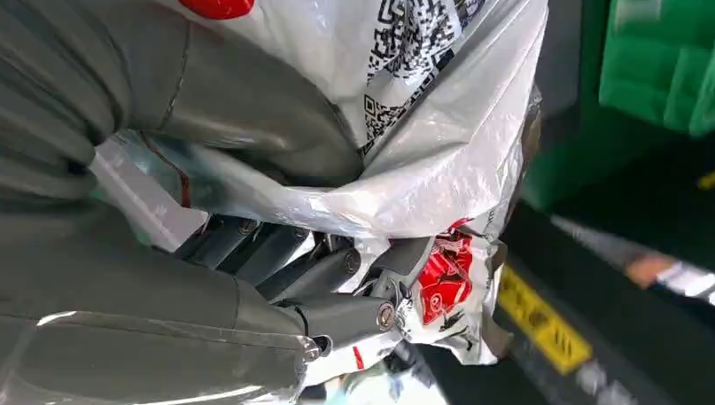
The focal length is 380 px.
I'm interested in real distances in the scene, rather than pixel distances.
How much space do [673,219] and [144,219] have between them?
0.587 meters

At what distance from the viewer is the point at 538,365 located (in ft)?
0.804

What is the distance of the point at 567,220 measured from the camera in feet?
1.789

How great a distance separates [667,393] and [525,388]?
7.4 cm

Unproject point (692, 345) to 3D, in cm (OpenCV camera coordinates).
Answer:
(20.1, 8.6, 22.5)

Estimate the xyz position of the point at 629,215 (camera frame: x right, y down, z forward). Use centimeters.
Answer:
(36.4, 1.8, 50.6)

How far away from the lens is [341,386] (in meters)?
0.626

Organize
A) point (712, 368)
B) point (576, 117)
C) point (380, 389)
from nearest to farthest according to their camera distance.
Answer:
1. point (712, 368)
2. point (576, 117)
3. point (380, 389)

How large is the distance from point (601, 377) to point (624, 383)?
1.2 cm

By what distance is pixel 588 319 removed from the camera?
25.7 cm

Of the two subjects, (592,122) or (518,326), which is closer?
(518,326)

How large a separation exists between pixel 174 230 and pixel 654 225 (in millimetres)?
548

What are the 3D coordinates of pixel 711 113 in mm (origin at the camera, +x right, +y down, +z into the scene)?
(374, -93, 399)

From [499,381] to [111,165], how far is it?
1.026 feet

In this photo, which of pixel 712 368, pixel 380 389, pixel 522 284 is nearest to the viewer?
pixel 712 368

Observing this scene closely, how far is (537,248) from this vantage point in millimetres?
318

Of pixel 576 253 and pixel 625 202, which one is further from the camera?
pixel 625 202

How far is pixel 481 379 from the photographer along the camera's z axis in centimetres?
24.8

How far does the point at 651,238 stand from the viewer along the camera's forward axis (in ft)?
1.488

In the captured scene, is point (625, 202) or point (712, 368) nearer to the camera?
point (712, 368)

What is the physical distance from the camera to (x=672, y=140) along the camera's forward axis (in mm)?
602

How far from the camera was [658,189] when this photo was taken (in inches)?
20.88

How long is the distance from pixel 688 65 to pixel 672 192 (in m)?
0.225
